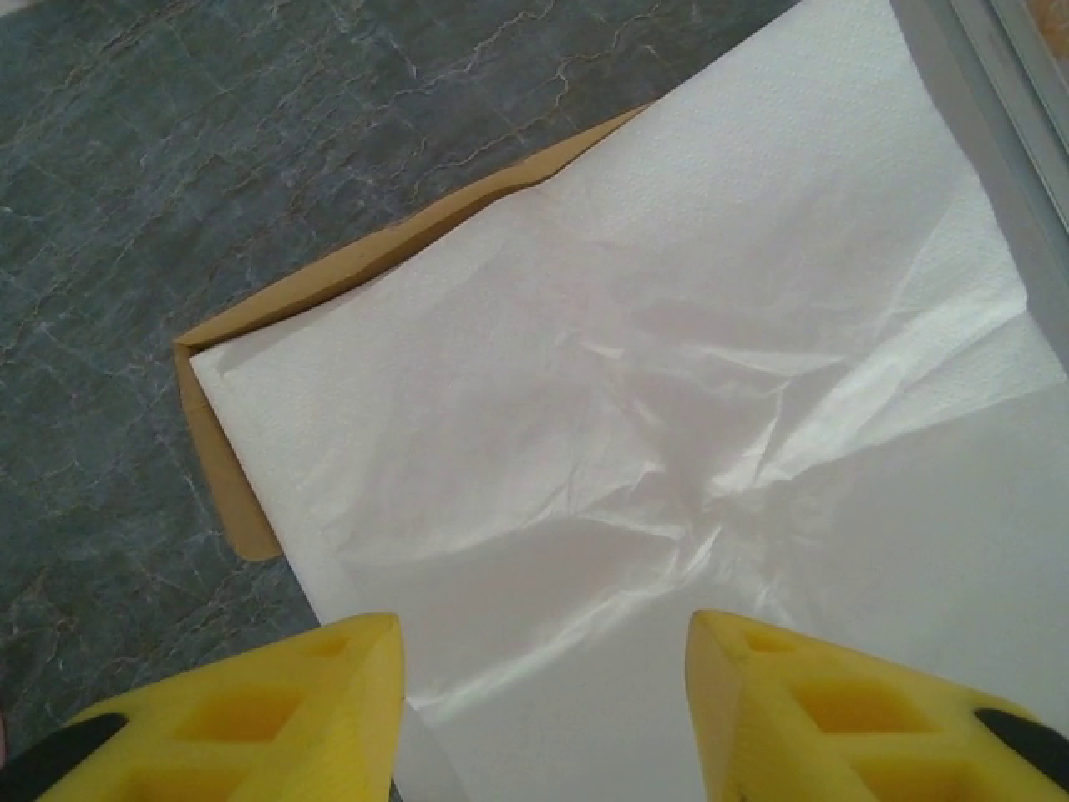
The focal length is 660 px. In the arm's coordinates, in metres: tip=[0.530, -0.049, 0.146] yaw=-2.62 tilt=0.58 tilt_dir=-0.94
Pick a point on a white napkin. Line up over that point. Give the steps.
White napkin: at (732, 366)
Where the gripper would land: (565, 566)
Gap right in the image ≈ 0.044 m
Gap up in the image ≈ 0.053 m
Image right, in the arm's axes = (cos(yaw), sin(yaw)) = (cos(-2.62), sin(-2.62)) = (-0.867, -0.498)
Image up, in the arm's axes = (-sin(yaw), cos(yaw)) = (0.498, -0.867)
Move = gap right × image right + gap up × image up = 0.044 × (-0.867, -0.498) + 0.053 × (0.498, -0.867) = (-0.012, -0.068) m
Target = tip + move = (0.530, -0.049) + (-0.012, -0.068) = (0.518, -0.117) m
Distance to move = √((-0.012)² + (-0.068)²) = 0.069 m
Lined up before the move (within 0.02 m)? 0.069 ≥ 0.02, so no
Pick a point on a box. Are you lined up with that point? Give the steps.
Box: at (385, 249)
Where the gripper would land: (565, 566)
Gap right in the image ≈ -0.048 m
Gap up in the image ≈ 0.084 m
Image right, in the arm's axes = (cos(yaw), sin(yaw)) = (cos(-2.62), sin(-2.62)) = (-0.867, -0.498)
Image up, in the arm's axes = (-sin(yaw), cos(yaw)) = (0.498, -0.867)
Move = gap right × image right + gap up × image up = -0.048 × (-0.867, -0.498) + 0.084 × (0.498, -0.867) = (0.083, -0.049) m
Target = tip + move = (0.530, -0.049) + (0.083, -0.049) = (0.613, -0.098) m
Distance to move = √(0.083² + (-0.049)²) = 0.096 m
Lined up (within 0.02 m)? 0.096 ≥ 0.02, so no
